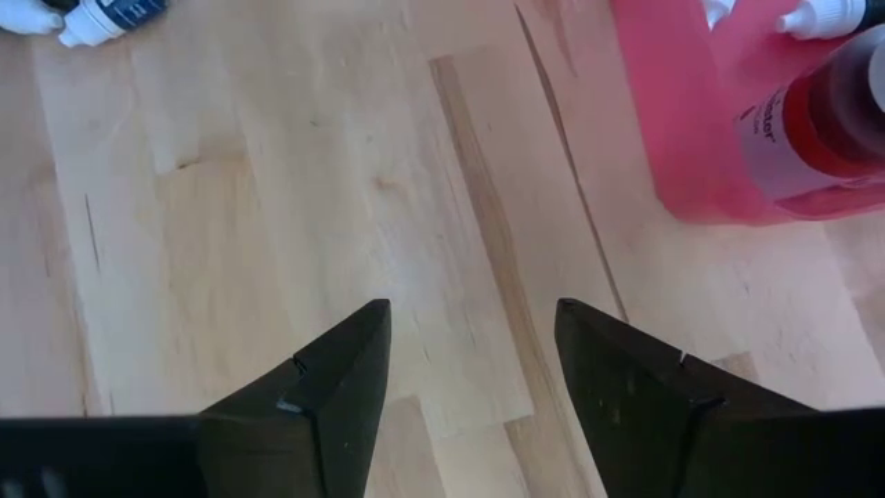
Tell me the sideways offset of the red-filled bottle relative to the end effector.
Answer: Right 8.6 cm.
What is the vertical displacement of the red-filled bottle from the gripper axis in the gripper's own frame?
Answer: Up 4.4 cm.
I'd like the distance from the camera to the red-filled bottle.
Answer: Approx. 11.6 cm.
